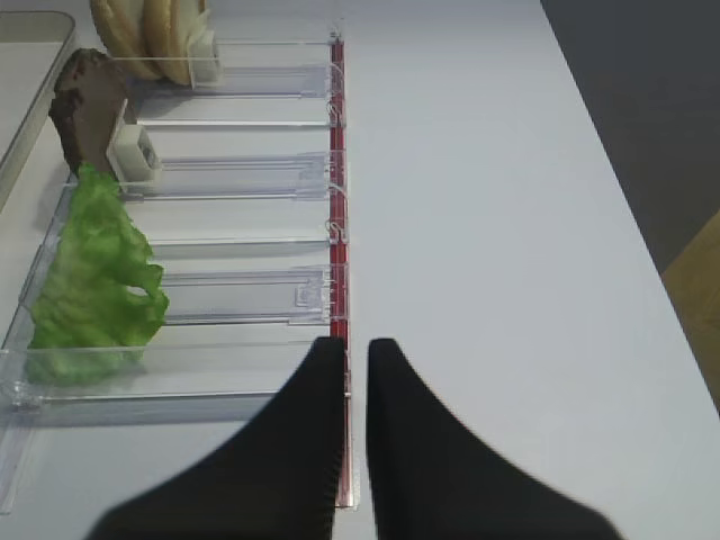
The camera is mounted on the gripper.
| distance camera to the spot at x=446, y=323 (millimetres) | 325 |
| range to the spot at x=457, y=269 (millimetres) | 349 |
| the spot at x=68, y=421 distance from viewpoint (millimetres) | 286 |
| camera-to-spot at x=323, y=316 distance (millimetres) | 325 |
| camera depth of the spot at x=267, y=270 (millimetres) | 346 |
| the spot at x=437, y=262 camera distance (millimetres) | 352 |
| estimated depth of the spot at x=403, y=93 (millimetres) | 457 |
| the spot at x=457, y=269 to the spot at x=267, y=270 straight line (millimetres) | 120 |
